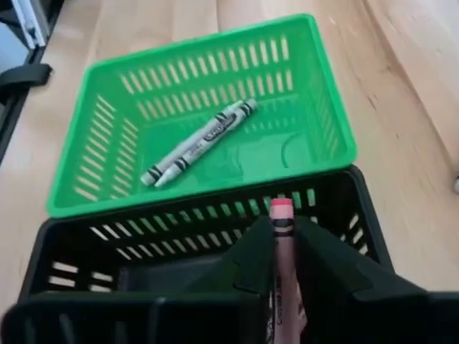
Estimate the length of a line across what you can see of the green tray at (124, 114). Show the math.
Physical size ≈ 15.1 cm
Opposite edges: (65, 142), (336, 87)
Size in pixels = sqrt((336 - 65)^2 + (142 - 87)^2) = 277 px
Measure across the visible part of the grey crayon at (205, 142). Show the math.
Physical size ≈ 9.2 cm
Opposite edges: (155, 186), (255, 101)
Size in pixels = sqrt((255 - 155)^2 + (186 - 101)^2) = 131 px
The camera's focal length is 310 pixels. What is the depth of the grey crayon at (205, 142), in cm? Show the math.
Depth = focal length * physical size / size in pixels = 310 * 9.2 / 131 = 21.8 cm
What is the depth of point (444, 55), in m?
0.228
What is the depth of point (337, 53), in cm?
24.9
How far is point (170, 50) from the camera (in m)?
0.205
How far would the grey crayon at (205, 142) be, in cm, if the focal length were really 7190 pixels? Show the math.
Depth = focal length * physical size / size in pixels = 7190 * 9.2 / 131 = 504.9 cm
